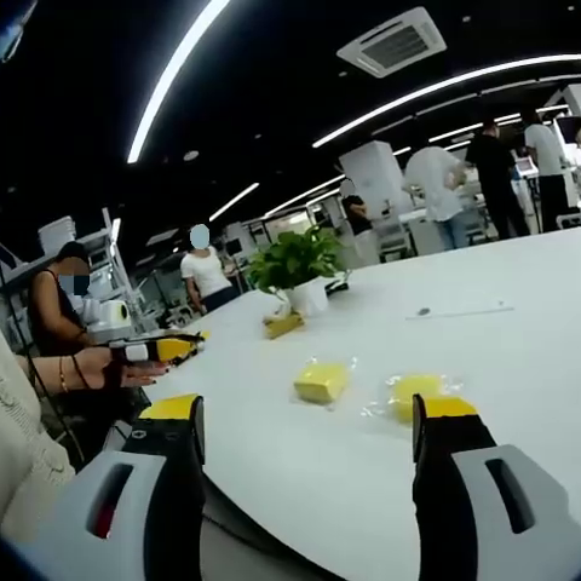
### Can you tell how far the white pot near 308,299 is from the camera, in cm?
Around 93.4 cm.

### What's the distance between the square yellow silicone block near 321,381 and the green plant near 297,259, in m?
The distance is about 0.517 m.

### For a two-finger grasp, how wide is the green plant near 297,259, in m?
My estimate is 0.190 m.

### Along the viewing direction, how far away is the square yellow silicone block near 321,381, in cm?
I'd say 44.6 cm.

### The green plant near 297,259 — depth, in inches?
Maybe 34.8 in.

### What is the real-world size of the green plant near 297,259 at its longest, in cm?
It's about 35.0 cm long.

